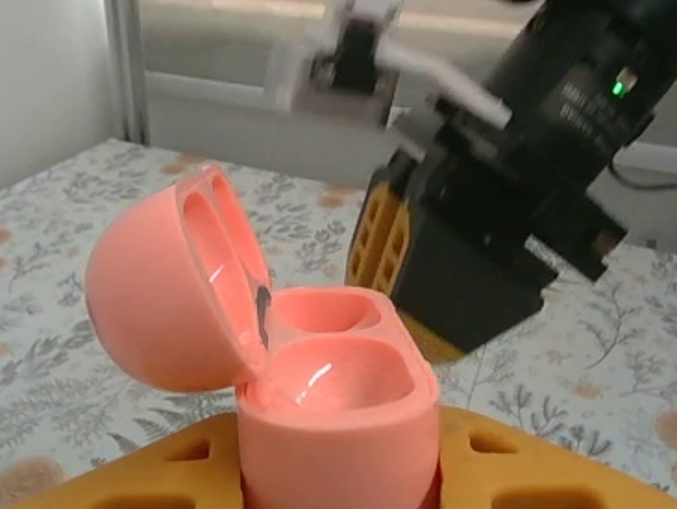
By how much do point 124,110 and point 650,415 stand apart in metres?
0.722

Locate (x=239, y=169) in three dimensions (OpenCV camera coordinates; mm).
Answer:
(-116, -100, 845)

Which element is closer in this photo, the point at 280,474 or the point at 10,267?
the point at 280,474

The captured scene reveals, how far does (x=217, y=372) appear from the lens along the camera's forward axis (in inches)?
2.93

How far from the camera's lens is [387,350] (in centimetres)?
8.2

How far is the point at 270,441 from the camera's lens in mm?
71

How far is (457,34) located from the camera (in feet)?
2.603

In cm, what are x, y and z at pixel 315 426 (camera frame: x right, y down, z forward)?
(-0.2, 1.6, 6.9)

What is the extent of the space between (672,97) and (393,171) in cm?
56.9

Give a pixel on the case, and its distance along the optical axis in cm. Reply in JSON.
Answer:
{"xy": [335, 450], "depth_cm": 6.9}

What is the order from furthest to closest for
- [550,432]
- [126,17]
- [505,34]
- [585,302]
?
[126,17], [505,34], [585,302], [550,432]

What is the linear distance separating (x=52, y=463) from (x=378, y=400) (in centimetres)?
42.2

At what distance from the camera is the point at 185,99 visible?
3.159ft

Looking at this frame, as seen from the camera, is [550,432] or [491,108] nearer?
[491,108]

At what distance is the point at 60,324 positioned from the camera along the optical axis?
56.7 centimetres

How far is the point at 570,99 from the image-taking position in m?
0.245

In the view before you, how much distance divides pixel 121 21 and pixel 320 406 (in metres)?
0.900

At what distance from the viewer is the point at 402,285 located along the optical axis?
9.91 inches
